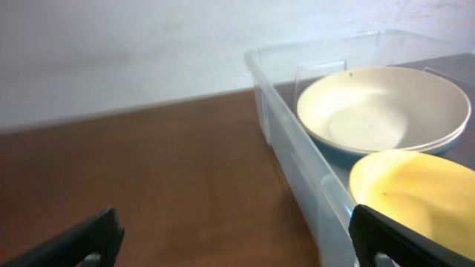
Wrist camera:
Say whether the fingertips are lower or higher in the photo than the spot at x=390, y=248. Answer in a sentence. The fingertips are higher in the photo.
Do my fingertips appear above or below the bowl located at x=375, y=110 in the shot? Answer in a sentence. In the shot, the fingertips are below the bowl located at x=375, y=110.
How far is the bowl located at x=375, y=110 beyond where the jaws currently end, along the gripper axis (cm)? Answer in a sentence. The approach-axis offset between the TCP and the bowl located at x=375, y=110 is 30 centimetres.
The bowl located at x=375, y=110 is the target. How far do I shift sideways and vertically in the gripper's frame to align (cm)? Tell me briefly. You'd move 22 centimetres right and 7 centimetres down.
